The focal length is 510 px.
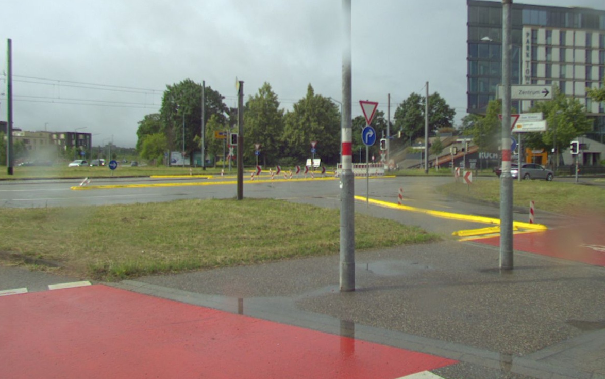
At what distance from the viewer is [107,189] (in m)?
22.7

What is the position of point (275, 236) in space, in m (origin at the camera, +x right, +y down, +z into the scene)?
(-0.45, 0.77, 8.77)

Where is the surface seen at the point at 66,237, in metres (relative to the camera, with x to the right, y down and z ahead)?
(-3.90, 0.76, 8.45)

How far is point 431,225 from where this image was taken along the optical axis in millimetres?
11364

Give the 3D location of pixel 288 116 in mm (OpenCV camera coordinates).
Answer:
(-2133, -10821, 77853)

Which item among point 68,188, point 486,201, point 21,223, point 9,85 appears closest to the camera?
point 21,223

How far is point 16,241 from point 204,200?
7.94 metres

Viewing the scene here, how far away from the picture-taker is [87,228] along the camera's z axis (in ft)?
30.6

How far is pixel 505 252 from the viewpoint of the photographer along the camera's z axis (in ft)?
26.5

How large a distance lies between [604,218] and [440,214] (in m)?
4.36

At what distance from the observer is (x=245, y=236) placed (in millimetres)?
8608

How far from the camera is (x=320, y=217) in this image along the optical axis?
11194 millimetres

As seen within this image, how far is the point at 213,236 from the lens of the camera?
8.54 m

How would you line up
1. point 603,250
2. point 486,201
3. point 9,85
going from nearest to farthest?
1. point 603,250
2. point 486,201
3. point 9,85

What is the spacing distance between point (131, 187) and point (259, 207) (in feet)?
41.2

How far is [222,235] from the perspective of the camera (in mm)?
8684

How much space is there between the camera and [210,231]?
30.7 feet

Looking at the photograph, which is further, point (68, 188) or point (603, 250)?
point (68, 188)

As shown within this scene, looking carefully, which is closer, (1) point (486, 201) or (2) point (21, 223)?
(2) point (21, 223)

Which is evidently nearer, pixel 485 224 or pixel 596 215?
pixel 485 224

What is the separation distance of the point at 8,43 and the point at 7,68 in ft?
5.30

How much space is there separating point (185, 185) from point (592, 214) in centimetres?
1756

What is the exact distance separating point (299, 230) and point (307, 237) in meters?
0.47
